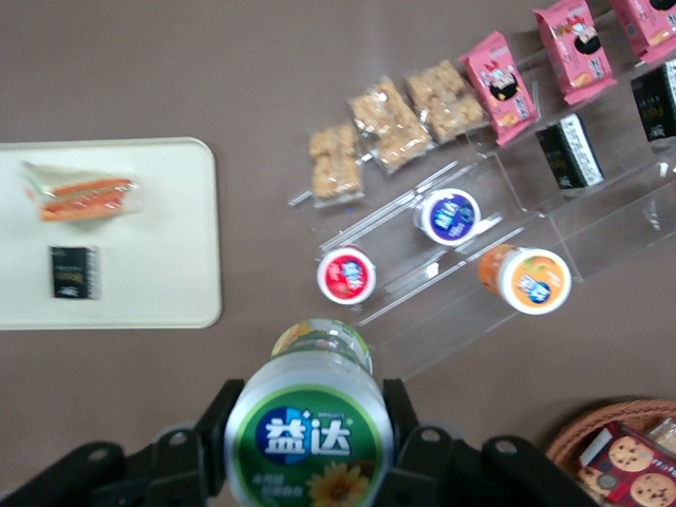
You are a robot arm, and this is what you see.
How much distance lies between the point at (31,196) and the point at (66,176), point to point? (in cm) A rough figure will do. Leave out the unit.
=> 12
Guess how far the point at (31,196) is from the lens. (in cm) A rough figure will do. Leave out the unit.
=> 58
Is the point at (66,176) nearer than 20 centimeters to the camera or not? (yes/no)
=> No.
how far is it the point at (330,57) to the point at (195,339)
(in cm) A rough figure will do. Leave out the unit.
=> 44
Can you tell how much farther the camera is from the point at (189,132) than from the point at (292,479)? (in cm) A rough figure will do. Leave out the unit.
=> 44
